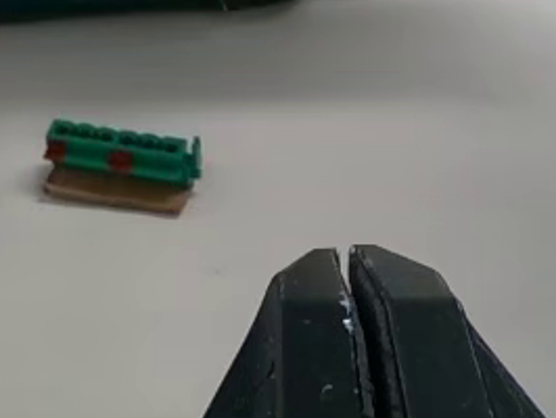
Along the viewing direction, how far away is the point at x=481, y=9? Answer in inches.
14.0
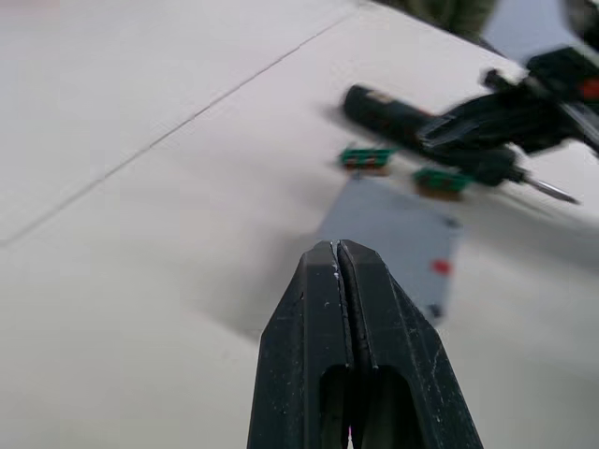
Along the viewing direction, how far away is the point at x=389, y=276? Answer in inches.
2.9
